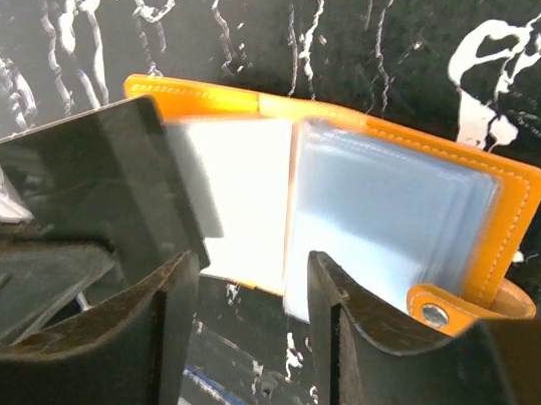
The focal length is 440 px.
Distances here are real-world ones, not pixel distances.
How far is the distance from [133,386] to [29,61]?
0.889ft

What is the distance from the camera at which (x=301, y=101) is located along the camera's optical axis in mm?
158

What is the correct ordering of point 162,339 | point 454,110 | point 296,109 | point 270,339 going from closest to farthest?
point 162,339
point 454,110
point 296,109
point 270,339

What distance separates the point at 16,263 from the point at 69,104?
0.16 m

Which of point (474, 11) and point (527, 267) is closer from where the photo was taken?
point (474, 11)

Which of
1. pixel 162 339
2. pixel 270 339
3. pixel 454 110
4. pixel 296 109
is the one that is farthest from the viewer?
pixel 270 339

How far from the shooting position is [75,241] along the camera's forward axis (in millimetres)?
162

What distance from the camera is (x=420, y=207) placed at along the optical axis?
0.474 ft

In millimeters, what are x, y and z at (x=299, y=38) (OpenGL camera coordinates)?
(10, 58, -155)

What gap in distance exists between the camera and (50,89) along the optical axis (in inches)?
11.16

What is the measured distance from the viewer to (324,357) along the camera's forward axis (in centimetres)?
11.7

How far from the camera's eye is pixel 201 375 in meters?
0.35

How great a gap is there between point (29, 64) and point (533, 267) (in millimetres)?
306

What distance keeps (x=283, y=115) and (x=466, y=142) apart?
0.06 meters

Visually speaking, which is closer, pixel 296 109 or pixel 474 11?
pixel 474 11

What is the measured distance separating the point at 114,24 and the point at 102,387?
0.19 metres

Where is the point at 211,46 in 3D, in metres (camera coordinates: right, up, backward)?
(-0.025, 0.065, -0.183)

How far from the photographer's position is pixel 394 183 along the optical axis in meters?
0.15

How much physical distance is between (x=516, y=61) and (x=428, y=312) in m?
0.08

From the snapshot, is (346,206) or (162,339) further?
(346,206)

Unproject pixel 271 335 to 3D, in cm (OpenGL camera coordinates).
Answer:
(0.1, -7.8, -25.5)

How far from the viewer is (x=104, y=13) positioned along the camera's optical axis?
21.5 centimetres

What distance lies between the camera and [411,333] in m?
0.07
